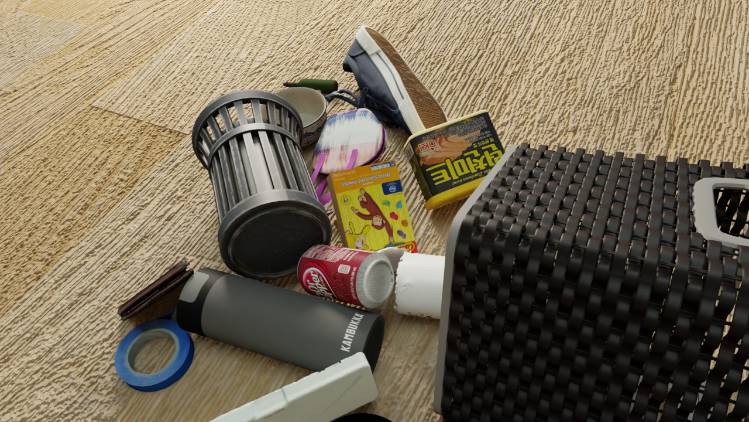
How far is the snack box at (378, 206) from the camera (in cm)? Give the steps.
Endpoints: (360, 166), (378, 250)
Actual span ~ 11.4 cm
Span in pixels = sqrt((378 - 360)**2 + (250 - 166)**2) = 86 px
Focal length ~ 540 px
Depth = focal length * actual span / span in pixels = 540 * 11.4 / 86 = 71.6 cm
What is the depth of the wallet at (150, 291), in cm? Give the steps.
Endpoints: (118, 314), (189, 264)
Actual span ~ 11.0 cm
Span in pixels = sqrt((189 - 118)**2 + (314 - 264)**2) = 87 px
Depth = focal length * actual span / span in pixels = 540 * 11.0 / 87 = 68.3 cm
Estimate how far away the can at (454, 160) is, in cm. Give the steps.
Endpoints: (415, 176), (502, 144)
Actual span ~ 13.2 cm
Span in pixels = sqrt((502 - 415)**2 + (176 - 144)**2) = 93 px
Depth = focal length * actual span / span in pixels = 540 * 13.2 / 93 = 76.6 cm
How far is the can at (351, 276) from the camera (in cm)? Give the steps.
Endpoints: (297, 269), (394, 283)
Actual span ~ 11.6 cm
Span in pixels = sqrt((394 - 297)**2 + (283 - 269)**2) = 98 px
Depth = focal length * actual span / span in pixels = 540 * 11.6 / 98 = 63.9 cm
